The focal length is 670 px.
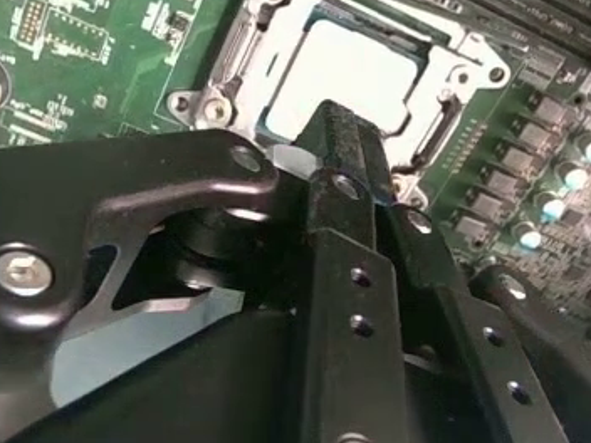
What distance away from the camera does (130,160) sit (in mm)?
96

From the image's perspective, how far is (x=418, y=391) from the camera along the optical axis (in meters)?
0.09

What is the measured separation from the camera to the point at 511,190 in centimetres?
25.5

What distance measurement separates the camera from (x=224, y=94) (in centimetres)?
22.7

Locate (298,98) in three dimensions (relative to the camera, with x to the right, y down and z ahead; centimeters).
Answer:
(0.1, -4.2, 22.6)

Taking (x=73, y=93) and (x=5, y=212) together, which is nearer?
(x=5, y=212)

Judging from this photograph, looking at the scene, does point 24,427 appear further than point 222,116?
No

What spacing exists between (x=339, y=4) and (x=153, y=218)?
0.14 metres

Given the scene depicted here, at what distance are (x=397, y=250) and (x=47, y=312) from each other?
0.212ft

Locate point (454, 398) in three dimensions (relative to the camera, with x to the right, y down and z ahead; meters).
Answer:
(0.021, 0.023, 0.087)

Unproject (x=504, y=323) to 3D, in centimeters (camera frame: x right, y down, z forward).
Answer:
(3.1, 1.5, 10.0)

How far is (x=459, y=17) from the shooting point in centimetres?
21.7

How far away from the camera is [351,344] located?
79 millimetres

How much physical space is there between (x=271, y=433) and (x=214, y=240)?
0.143 feet

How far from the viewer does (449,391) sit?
0.09 meters

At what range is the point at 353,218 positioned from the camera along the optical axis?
0.369 feet

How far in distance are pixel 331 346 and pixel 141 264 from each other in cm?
4.5

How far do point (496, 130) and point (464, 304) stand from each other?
0.16m

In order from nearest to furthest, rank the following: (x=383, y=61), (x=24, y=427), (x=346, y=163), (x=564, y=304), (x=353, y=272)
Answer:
(x=24, y=427) → (x=353, y=272) → (x=346, y=163) → (x=383, y=61) → (x=564, y=304)

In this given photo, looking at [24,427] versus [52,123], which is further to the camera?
[52,123]

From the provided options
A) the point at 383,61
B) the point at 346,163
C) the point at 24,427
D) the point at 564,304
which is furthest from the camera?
the point at 564,304

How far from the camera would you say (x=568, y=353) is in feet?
0.35

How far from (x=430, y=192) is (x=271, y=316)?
0.18 meters
